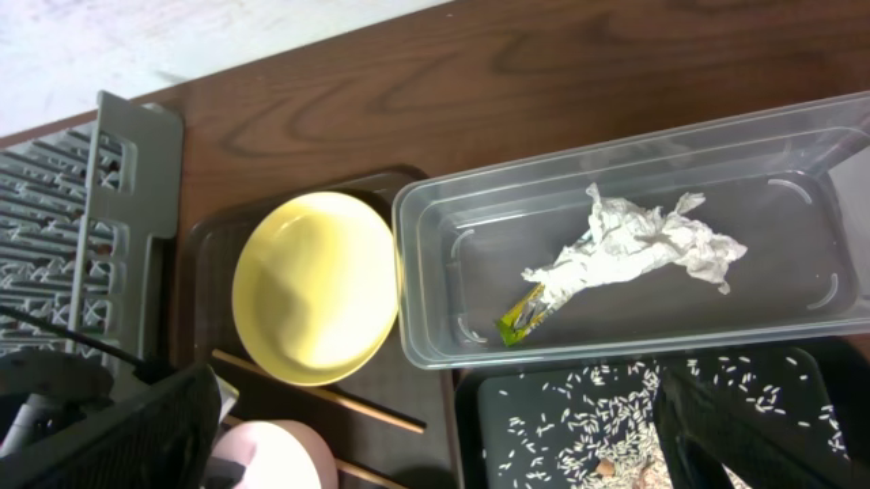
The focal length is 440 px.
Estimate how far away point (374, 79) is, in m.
0.478
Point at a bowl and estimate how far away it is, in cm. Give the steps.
Position in the image: (316, 291)
Edge pixels: (315, 193), (315, 385)
Apparent size = 385 - 193 = 192 px
True size ≈ 18.5 cm
Depth = focal length * true size / apparent size = 440 * 18.5 / 192 = 42.4 cm
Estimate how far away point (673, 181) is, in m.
0.350
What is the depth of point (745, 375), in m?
0.318
